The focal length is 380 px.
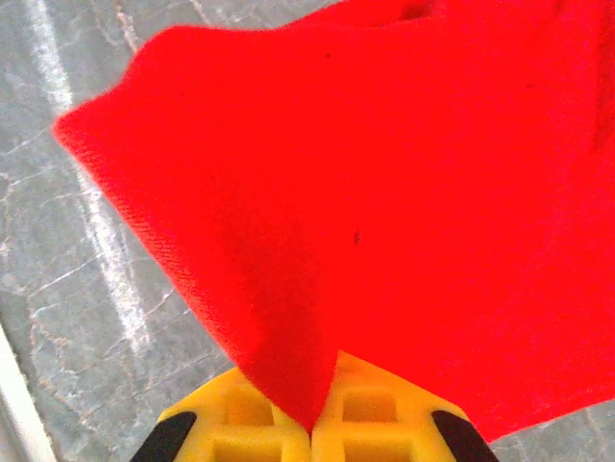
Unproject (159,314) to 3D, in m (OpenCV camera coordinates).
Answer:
(-0.056, 0.032, 0.138)

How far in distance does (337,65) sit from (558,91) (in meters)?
0.088

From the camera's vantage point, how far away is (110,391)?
141 millimetres

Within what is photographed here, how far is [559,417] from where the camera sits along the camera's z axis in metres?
0.183

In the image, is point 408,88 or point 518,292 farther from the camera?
point 518,292

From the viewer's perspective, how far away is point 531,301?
157 mm

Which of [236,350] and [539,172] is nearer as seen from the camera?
[236,350]

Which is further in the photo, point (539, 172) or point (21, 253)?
point (539, 172)

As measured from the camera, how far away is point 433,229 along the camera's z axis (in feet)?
0.464

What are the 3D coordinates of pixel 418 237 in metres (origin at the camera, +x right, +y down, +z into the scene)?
(0.040, 0.004, 0.141)

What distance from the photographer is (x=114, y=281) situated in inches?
5.25

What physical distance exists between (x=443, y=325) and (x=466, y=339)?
0.50 inches

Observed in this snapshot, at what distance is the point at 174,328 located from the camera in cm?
14.0

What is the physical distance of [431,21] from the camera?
0.128m

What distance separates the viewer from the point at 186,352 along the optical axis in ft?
0.468

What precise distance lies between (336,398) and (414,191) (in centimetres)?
8.9

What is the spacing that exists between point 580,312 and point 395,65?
133 mm

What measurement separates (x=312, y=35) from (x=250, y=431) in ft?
0.373

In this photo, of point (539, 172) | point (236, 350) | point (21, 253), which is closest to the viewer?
point (236, 350)

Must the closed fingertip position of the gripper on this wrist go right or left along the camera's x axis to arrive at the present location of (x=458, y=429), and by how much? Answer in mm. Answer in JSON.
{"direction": "right", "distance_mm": 23}

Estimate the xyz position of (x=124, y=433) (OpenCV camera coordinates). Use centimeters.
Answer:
(-7.3, 8.0, 14.5)

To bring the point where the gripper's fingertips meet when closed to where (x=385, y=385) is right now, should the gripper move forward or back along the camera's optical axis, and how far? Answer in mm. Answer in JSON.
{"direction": "back", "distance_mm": 21}

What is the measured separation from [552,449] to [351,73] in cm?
20.3

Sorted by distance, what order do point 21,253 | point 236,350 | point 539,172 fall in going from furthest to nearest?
point 539,172
point 21,253
point 236,350

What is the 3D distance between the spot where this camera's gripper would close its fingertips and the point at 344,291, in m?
0.046

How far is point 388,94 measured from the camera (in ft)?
0.423

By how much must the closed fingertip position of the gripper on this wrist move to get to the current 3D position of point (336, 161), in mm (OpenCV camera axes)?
(8, -58, 34)
